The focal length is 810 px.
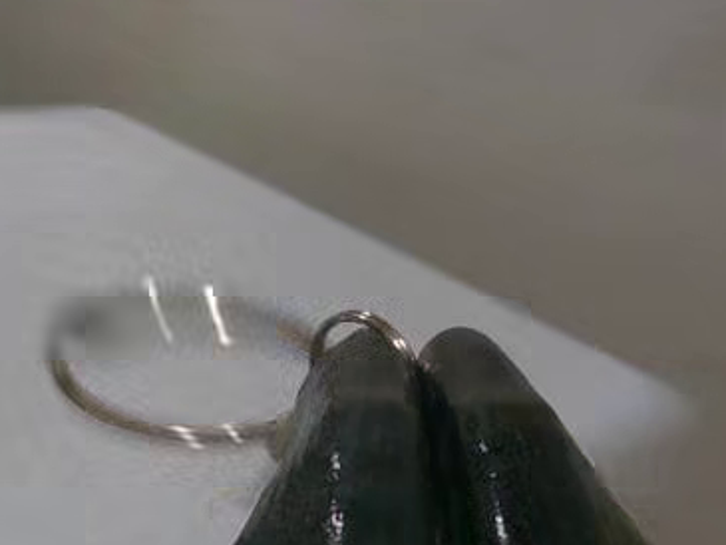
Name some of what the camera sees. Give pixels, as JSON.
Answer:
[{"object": "thin wire key ring", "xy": [166, 434]}]

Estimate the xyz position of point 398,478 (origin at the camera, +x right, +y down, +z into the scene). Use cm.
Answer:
(0.3, 1.7, 6.5)

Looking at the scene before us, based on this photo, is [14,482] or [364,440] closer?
[364,440]

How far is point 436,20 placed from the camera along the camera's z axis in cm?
77.2

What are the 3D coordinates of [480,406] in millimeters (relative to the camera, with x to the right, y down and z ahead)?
(10, 12, 73)

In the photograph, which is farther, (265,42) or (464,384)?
(265,42)

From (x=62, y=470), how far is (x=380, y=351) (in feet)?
0.665

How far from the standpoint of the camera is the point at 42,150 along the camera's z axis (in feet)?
2.571

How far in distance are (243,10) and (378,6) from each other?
16.4 centimetres

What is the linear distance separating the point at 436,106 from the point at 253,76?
0.703 feet

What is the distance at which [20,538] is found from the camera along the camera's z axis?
227 millimetres

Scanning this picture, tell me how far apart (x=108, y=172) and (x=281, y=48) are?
0.222 m

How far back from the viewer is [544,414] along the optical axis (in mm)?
72

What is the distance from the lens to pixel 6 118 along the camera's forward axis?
0.818 meters

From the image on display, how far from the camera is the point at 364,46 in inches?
31.22

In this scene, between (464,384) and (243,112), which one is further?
(243,112)

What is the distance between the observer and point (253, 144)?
35.37 inches

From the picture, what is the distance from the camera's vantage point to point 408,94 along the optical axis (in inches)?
30.96
